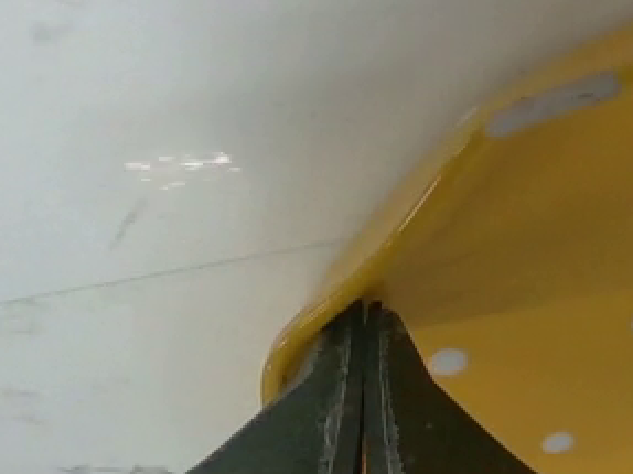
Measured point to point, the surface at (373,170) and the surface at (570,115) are 33 mm apart.
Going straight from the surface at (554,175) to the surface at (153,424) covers 98 mm.
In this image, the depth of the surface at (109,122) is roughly 136 mm.
